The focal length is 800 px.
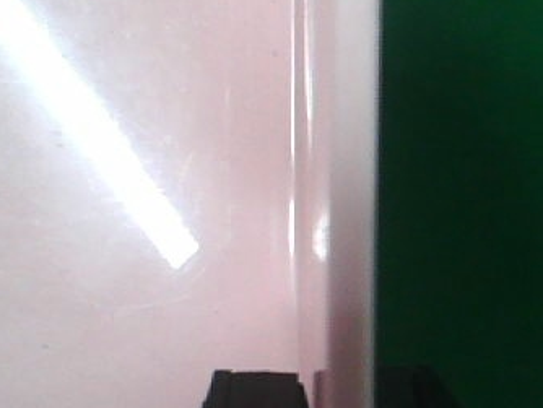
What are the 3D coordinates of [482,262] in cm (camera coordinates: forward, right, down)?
(27.2, 7.2, 2.0)

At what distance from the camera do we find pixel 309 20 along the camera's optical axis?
19.2cm

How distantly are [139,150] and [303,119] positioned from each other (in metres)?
0.040

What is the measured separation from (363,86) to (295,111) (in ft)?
0.058

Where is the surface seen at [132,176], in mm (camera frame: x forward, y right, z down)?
(191, -32, -6)

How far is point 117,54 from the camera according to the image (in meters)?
0.190

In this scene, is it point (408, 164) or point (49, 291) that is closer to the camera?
point (49, 291)

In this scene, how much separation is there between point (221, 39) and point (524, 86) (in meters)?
0.112

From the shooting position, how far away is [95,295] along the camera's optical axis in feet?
0.626

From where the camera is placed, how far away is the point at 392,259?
0.900 feet

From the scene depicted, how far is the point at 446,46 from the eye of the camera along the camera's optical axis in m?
0.269

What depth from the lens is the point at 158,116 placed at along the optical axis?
0.192m

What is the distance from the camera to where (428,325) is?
0.903ft

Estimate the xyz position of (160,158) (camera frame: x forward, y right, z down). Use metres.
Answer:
(0.192, -0.026, -0.011)

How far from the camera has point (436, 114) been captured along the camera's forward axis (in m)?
0.267

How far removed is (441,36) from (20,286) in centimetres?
16.1

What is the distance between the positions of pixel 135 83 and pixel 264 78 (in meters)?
0.030

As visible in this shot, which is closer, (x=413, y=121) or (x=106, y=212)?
(x=106, y=212)

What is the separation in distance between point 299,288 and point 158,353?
0.121 feet

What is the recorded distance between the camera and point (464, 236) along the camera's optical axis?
0.270 metres
